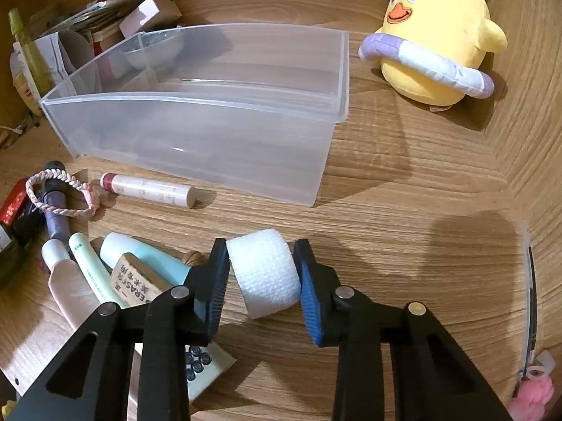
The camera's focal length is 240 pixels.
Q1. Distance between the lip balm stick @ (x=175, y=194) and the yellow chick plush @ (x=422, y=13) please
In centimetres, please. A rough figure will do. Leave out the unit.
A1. 27

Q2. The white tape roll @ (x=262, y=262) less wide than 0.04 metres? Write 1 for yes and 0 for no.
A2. 1

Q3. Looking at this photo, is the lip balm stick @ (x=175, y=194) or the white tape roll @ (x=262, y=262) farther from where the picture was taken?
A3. lip balm stick

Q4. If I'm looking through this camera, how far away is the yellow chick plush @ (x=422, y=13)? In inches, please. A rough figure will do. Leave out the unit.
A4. 6

